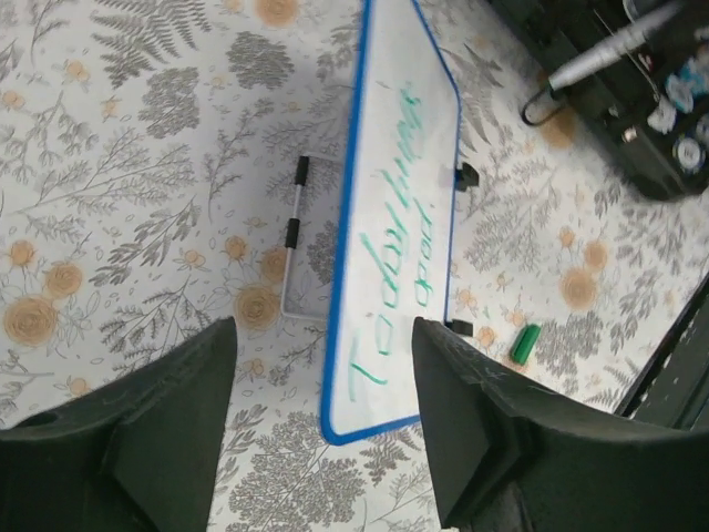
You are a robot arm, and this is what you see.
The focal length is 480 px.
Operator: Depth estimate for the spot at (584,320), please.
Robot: 495mm from the camera.
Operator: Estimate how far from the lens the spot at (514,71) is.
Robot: 513mm, roughly.
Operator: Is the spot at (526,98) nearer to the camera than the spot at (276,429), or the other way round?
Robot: Should be the spot at (276,429).
